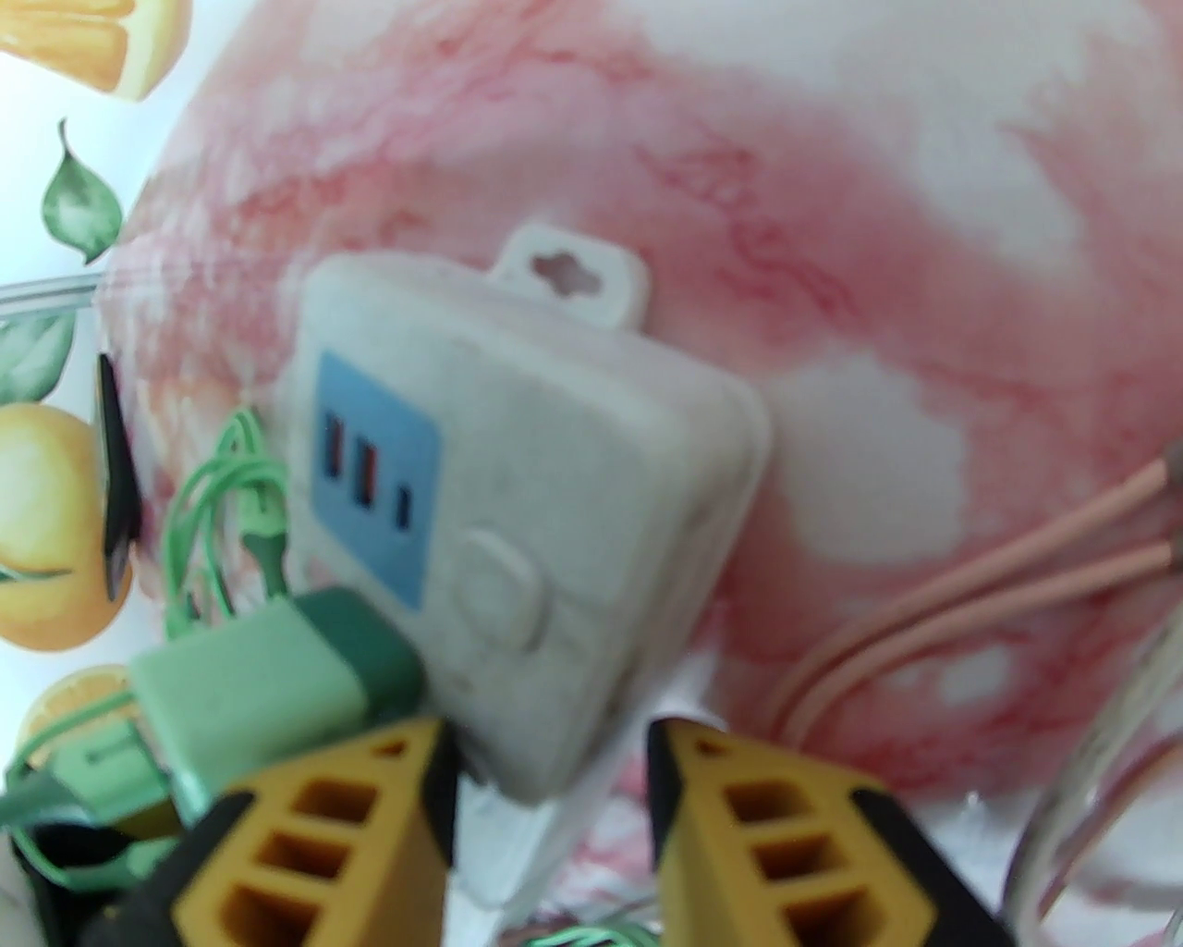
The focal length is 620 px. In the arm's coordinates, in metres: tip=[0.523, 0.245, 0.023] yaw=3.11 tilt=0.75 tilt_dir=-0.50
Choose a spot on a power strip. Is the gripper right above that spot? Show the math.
Power strip: pixel (528, 478)
Going straight down, the gripper lands at: (568, 757)
Error right in the image: about 0.004 m
Error up in the image: about 0.048 m
Image right, in the arm's axes = (cos(yaw), sin(yaw)) = (cos(3.11), sin(3.11)) = (-1.000, 0.032)
Image up, in the arm's axes = (-sin(yaw), cos(yaw)) = (-0.032, -1.000)
Move = error right * image right + error up * image up = 0.004 * (-1.000, 0.032) + 0.048 * (-0.032, -1.000) = (-0.006, -0.048) m
Goal = tip + move = (0.523, 0.245) + (-0.006, -0.048) = (0.517, 0.197) m
Distance to move = sqrt((-0.006)^2 + (-0.048)^2) = 0.048 m
Lined up (within 0.02 m)? 0.048 >= 0.02, so no
